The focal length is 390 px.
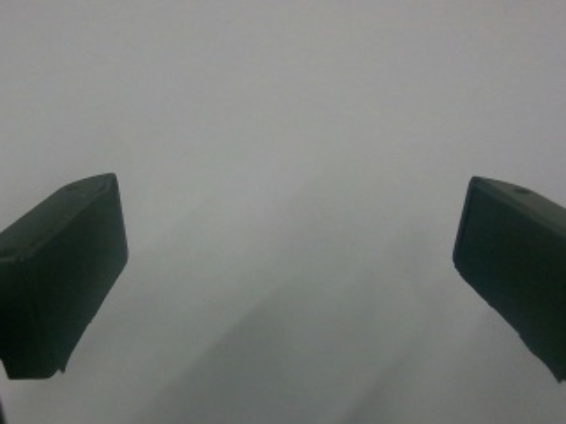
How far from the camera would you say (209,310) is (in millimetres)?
136

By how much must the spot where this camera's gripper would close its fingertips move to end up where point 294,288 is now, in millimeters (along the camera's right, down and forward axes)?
(4, 32, 31)

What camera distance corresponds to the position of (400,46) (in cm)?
21.9

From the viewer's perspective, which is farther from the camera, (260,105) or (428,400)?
(260,105)

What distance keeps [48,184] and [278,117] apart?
11.7cm

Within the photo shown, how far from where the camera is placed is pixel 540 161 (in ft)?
0.538

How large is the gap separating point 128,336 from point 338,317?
74 millimetres

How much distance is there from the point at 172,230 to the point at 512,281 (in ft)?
0.397

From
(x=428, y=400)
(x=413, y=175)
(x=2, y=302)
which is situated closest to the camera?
(x=2, y=302)

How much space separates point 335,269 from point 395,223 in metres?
0.031

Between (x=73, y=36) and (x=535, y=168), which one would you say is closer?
(x=535, y=168)

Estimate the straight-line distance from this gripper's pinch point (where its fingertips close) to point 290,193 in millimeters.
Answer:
57

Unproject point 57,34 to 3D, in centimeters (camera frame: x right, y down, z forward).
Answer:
(-16.1, -12.7, 26.5)

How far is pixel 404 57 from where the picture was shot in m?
0.215

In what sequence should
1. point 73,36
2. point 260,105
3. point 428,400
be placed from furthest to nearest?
point 73,36 > point 260,105 > point 428,400

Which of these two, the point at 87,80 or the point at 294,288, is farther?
the point at 87,80

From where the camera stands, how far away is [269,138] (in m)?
0.184

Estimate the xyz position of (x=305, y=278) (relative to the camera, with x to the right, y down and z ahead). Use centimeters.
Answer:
(0.8, 2.4, 14.1)

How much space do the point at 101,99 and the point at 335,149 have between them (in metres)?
0.138

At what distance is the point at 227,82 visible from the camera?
0.700ft

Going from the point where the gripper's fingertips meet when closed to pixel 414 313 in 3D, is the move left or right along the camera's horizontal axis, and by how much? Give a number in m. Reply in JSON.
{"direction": "right", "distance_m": 0.044}

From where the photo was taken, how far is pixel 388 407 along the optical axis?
0.116 metres

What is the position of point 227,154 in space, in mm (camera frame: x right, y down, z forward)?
(-26, -27, 180)

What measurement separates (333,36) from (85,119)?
0.151m

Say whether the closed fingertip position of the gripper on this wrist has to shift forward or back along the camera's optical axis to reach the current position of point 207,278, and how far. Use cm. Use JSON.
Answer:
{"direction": "forward", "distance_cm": 3.6}

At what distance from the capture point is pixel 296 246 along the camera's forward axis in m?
0.149

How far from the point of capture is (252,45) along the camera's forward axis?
0.233 meters
